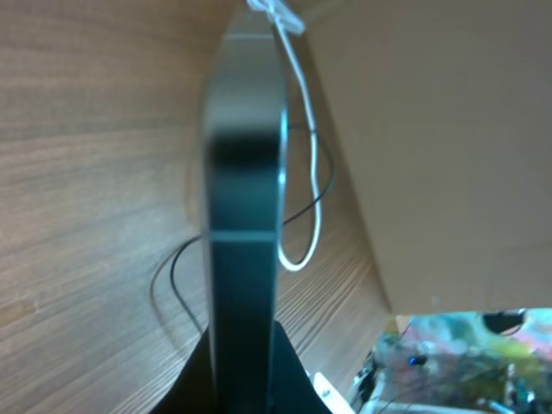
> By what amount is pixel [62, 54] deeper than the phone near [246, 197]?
Approx. 0.344 m.
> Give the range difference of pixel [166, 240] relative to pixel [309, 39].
Approx. -0.448 m.
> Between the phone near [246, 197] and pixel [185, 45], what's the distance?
Approx. 0.577 m.
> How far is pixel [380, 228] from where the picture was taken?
Approx. 0.942 m.
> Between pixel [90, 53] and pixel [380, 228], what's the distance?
Approx. 0.742 m.
